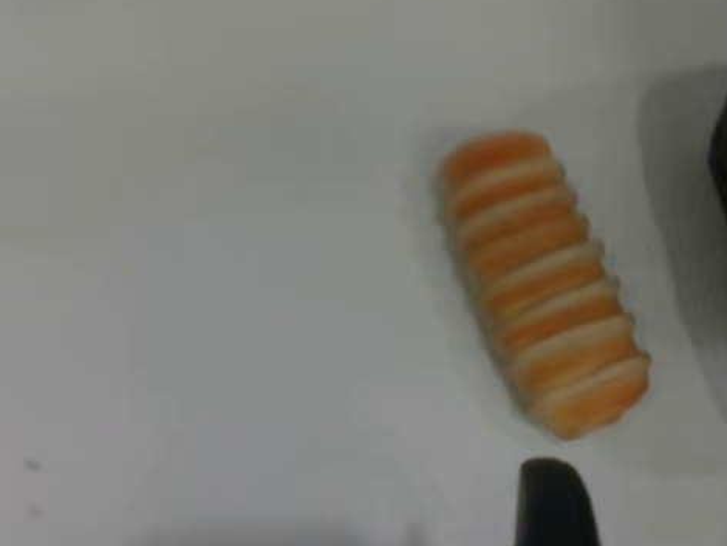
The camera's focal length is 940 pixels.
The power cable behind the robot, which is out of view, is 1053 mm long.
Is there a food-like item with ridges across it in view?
Yes, there is.

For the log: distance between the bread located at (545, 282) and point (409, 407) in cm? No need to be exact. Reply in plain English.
That's roughly 9 cm.

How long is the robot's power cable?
The power cable is 1053 mm long.

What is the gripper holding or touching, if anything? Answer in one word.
Nothing

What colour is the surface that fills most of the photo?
Pale grey or white.

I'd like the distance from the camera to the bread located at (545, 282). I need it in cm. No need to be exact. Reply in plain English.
Roughly 42 cm from the viewpoint.

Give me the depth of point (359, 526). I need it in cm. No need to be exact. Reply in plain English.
That's 42 cm.

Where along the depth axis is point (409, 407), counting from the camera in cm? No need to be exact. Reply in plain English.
The depth is 44 cm.

